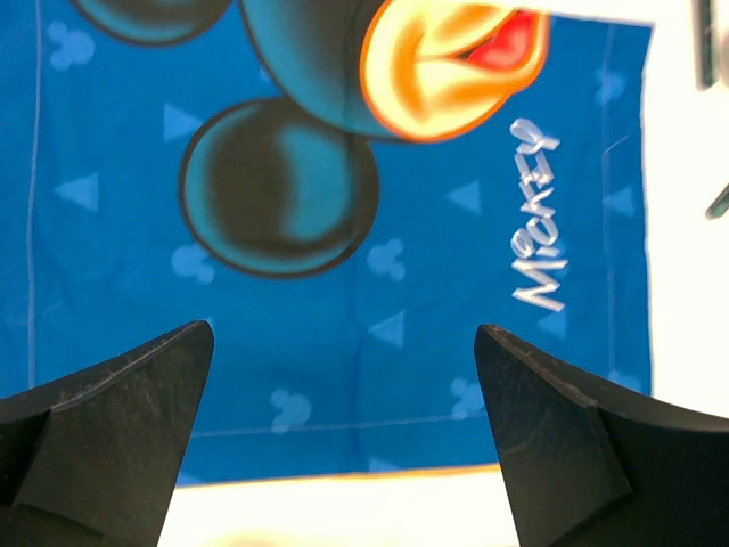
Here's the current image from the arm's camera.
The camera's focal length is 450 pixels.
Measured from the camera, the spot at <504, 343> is 4.7 inches away.
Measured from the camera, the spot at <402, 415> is 14.9 inches away.
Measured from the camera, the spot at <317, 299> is 14.5 inches away.
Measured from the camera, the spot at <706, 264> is 17.3 inches away.
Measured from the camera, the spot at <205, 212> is 13.9 inches away.
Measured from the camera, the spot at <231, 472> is 13.9 inches away.
